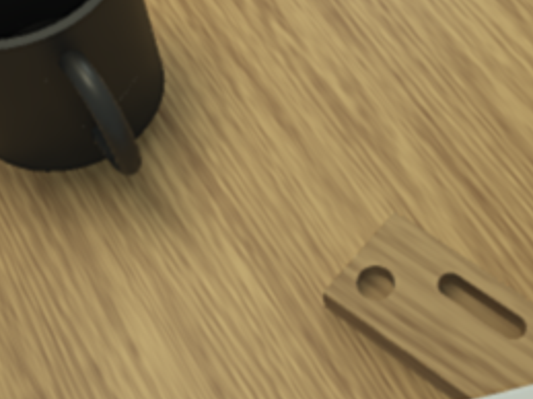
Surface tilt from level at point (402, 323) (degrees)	0°
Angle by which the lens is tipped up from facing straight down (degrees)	31°
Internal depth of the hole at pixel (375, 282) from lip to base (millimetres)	8 mm
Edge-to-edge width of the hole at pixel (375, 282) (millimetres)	15 mm
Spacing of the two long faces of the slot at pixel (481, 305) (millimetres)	11 mm
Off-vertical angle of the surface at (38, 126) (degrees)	1°
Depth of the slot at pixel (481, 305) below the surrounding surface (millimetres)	10 mm
